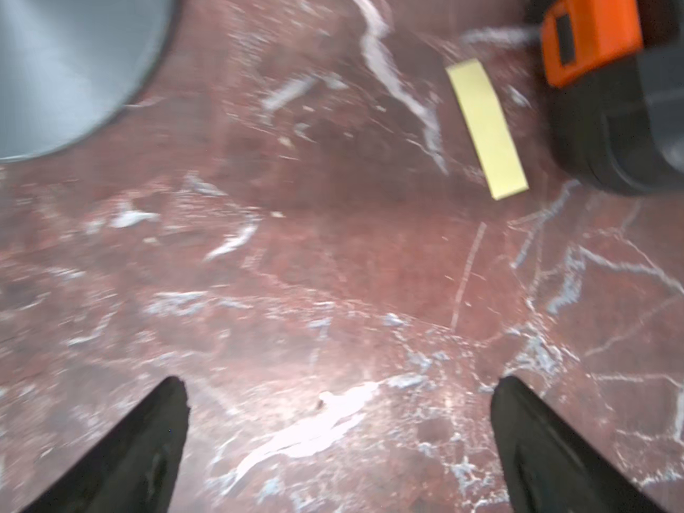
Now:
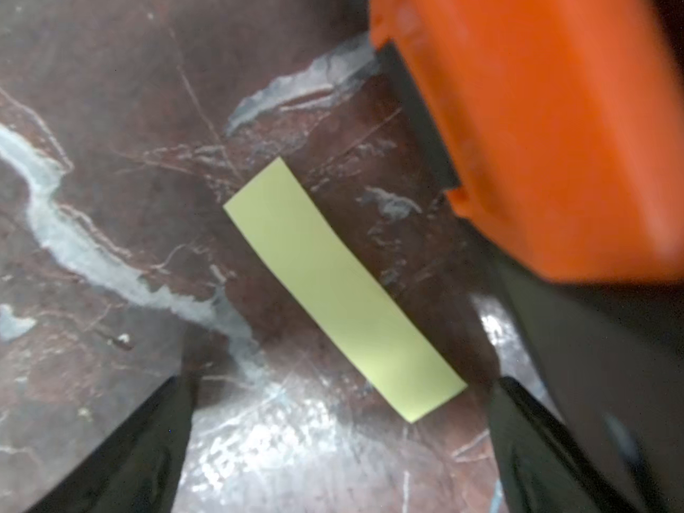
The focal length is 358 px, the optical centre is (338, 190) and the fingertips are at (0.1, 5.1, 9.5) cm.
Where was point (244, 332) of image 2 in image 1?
[435, 128]
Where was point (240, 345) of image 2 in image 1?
[431, 132]
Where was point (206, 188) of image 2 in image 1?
[442, 60]
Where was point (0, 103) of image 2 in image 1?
out of view
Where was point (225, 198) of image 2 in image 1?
[447, 66]
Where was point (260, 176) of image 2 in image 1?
[467, 64]
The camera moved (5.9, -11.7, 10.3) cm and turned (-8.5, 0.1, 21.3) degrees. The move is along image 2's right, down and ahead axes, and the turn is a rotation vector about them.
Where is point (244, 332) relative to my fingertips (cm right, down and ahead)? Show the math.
In image 1: (435, 128)
Lens distortion: small
Corrected for the turn = (435, 128) rotated by (8.5, -0.1, -21.3) degrees = (398, 40)
Parallax in y = 40 - 332 = -292 px
Pixels from centre = 40 - 190 = -150 px
Depth = (focal length * move down - pixels from centre * move ahead) / parallax = (358 * (-11.7) - (-150) * 10.3) / (-292) = (-4188.6 - (-1545)) / (-292) = -2643.6 / (-292) = 9.1 cm
Right of the camera: about -2.4 cm
Down from the camera: about 3.4 cm
Offset = (right, down, depth) - fingertips = (-2.4, 3.4, 9.1) - (0.1, 5.1, 9.5) = (-2.5, -1.7, -0.4) cm
Between the fingers? maybe
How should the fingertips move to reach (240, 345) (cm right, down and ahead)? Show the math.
In image 1: (431, 132)
Lens distortion: small
Corrected for the turn = (431, 132) rotated by (8.5, -0.1, -21.3) degrees = (396, 45)
Parallax in y = 45 - 345 = -300 px
Pixels from centre = 45 - 190 = -145 px
Depth = (focal length * move down - pixels from centre * move ahead) / parallax = (358 * (-11.7) - (-145) * 10.3) / (-300) = (-4188.6 - (-1493.5)) / (-300) = -2695.1 / (-300) = 9.0 cm
Right of the camera: about -2.5 cm
Down from the camera: about 3.6 cm
Offset = (right, down, depth) - fingertips = (-2.5, 3.6, 9.0) - (0.1, 5.1, 9.5) = (-2.6, -1.5, -0.5) cm
Between the fingers? maybe
